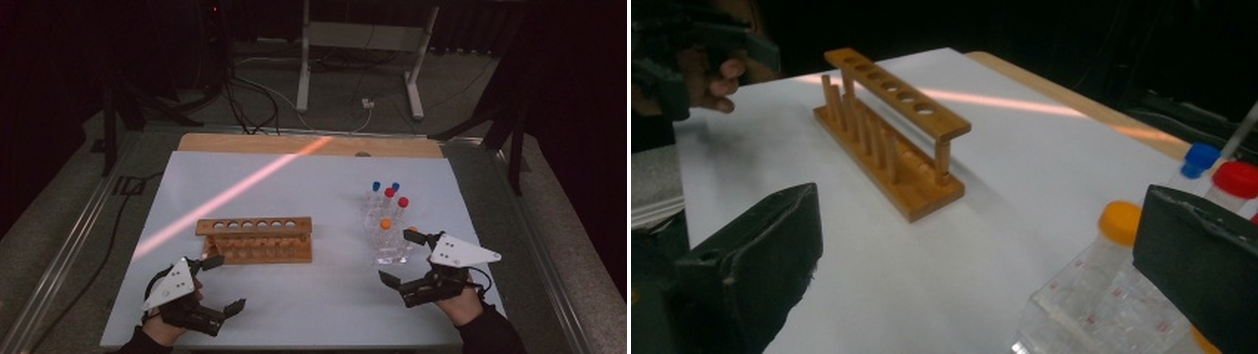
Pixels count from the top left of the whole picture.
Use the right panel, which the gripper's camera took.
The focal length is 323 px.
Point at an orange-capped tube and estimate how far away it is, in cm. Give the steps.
Pixel: (1119, 220)
Edges: (1114, 241), (1124, 200)
Apparent size = √((1124 - 1114)² + (241 - 200)²) = 42 px
Actual size ≈ 2.1 cm
Depth = focal length × actual size / apparent size = 323 × 2.1 / 42 = 16.2 cm
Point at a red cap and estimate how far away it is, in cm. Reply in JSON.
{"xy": [1236, 180], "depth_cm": 16.7}
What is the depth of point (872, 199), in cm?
32.5
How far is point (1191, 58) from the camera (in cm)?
177.8
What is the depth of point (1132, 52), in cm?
146.7
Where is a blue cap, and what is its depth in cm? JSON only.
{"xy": [1202, 159], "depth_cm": 20.1}
